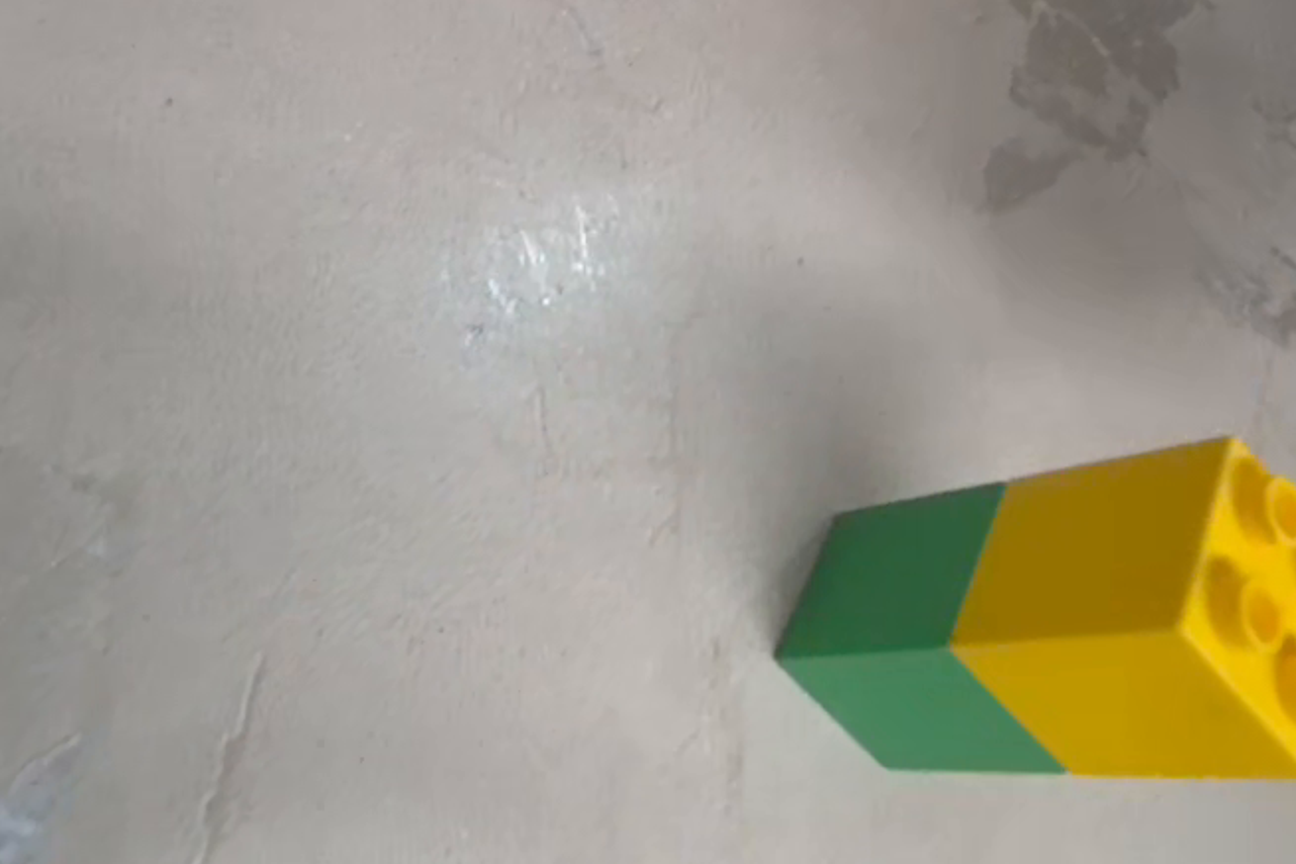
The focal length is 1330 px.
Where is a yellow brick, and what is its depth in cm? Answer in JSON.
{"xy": [1168, 609], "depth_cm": 17.3}
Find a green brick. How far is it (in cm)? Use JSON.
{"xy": [877, 609], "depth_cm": 21.7}
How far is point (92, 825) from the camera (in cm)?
17.1
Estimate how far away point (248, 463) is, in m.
0.192
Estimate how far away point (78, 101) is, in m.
0.191
